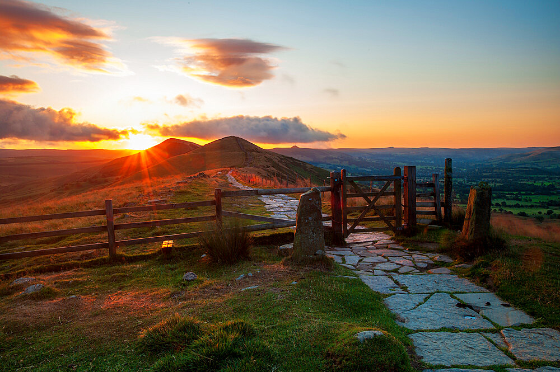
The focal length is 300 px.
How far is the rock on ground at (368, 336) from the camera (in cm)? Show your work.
Opposite edges: (356, 339), (380, 330)
Real size: about 27.3 cm
Size in the image = sqrt((380 - 356)^2 + (339 - 330)^2) = 26 px
Distance = focal length * real size / size in the image = 300 * 27.3 / 26 = 315.0 cm
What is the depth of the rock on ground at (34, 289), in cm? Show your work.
Opposite edges: (22, 292), (42, 287)
Real size: about 39.5 cm
Size in the image = sqrt((42 - 22)^2 + (292 - 287)^2) = 21 px
Distance = focal length * real size / size in the image = 300 * 39.5 / 21 = 564.3 cm
